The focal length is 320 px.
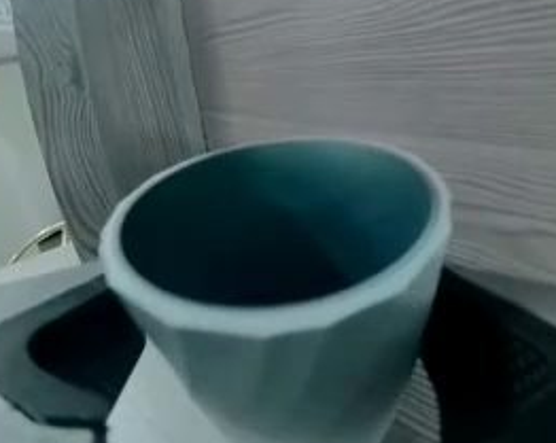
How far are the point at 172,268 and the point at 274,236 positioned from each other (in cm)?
3.5

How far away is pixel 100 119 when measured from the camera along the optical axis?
0.711 feet

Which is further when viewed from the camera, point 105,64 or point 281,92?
point 105,64

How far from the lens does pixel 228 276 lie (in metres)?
0.11

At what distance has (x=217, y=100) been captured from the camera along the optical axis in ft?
0.77

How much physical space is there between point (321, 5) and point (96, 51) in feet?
0.57

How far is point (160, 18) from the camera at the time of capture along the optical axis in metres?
0.21

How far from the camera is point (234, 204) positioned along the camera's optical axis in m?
0.10

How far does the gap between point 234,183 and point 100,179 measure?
0.600 ft

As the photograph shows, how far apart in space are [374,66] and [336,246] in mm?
79

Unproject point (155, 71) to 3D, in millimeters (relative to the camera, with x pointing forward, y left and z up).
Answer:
(228, 101, 116)

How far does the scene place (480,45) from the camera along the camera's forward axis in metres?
0.09

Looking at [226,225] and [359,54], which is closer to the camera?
[226,225]

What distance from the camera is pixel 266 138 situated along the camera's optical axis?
207 mm

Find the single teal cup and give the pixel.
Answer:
(276, 293)

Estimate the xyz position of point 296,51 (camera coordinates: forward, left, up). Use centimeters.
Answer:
(15.3, -1.0, 8.9)

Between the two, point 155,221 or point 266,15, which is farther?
point 266,15

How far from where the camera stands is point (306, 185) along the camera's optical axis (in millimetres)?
103
